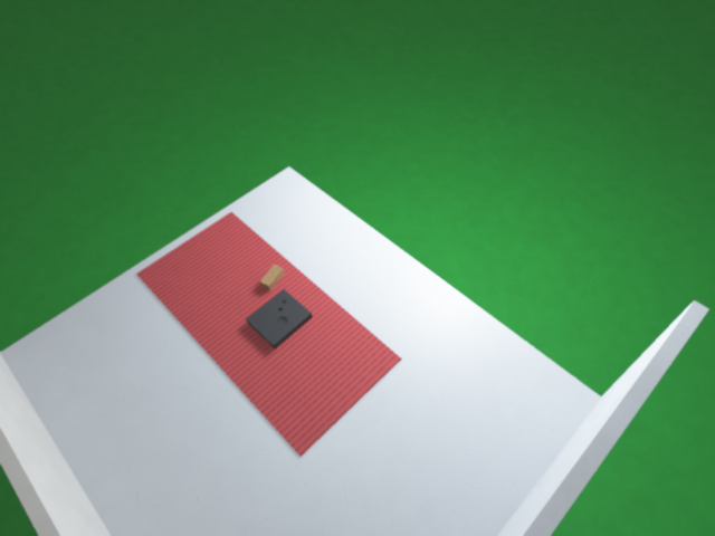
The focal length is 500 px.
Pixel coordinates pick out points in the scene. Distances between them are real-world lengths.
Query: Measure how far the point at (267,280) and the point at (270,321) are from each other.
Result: approximately 10.1 cm
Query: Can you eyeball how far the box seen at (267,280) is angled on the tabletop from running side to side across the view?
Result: approximately 61 deg
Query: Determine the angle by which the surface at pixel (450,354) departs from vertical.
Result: approximately 90 deg
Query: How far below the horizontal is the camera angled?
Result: approximately 54 deg
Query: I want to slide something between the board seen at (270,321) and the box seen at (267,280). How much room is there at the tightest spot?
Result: approximately 2.7 cm
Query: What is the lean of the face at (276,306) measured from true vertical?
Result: approximately 88 deg
